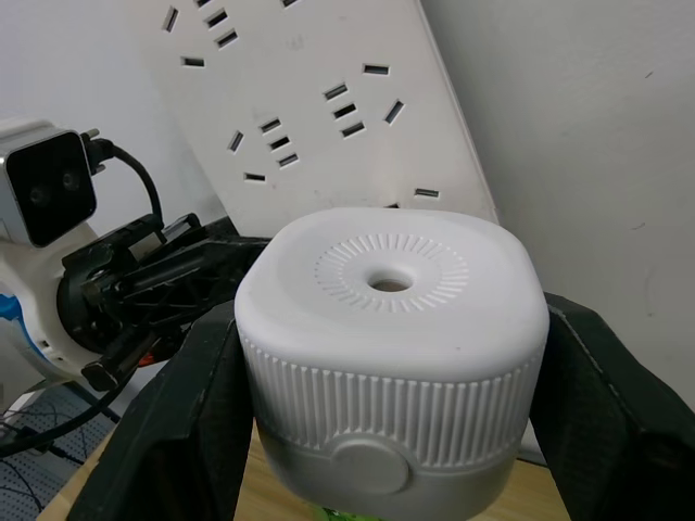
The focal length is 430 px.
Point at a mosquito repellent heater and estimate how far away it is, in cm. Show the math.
Location: (394, 325)
Endpoints: (248, 364), (539, 364)
Size in pixels = 539 − 248 = 291 px
Real size ≈ 4.7 cm
Distance = focal length × real size / size in pixels = 430 × 4.7 / 291 = 6.9 cm
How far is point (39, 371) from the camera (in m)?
0.198
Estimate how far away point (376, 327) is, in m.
0.068
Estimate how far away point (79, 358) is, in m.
0.181
